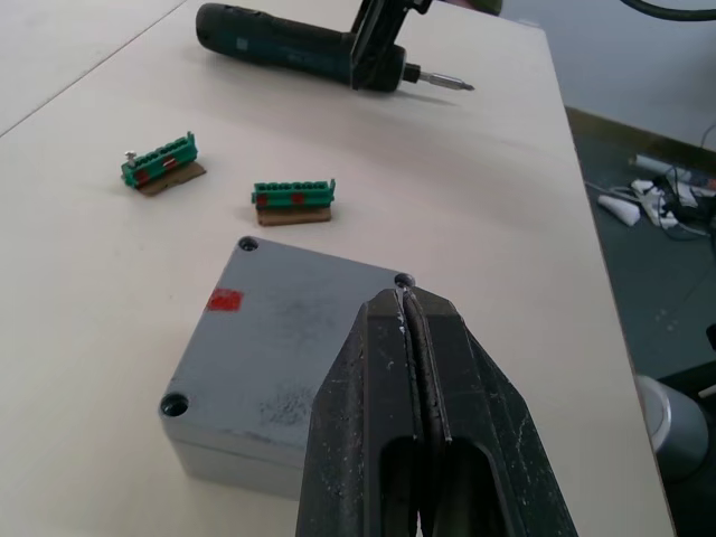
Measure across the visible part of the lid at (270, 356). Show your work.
Physical size ≈ 8.7 cm
Edge pixels: (215, 481), (317, 253)
Size in pixels = √((317 − 215)² + (481 − 253)²) = 250 px
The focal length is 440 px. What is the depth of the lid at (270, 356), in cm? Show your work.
Distance from the camera = focal length × physical size ÷ size in pixels = 440 × 8.7 ÷ 250 = 15.3 cm
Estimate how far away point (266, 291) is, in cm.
15.2
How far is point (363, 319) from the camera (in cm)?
7.7
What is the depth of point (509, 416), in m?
0.062
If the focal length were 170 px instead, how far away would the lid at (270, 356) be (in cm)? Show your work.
Distance from the camera = focal length × physical size ÷ size in pixels = 170 × 8.7 ÷ 250 = 5.9 cm
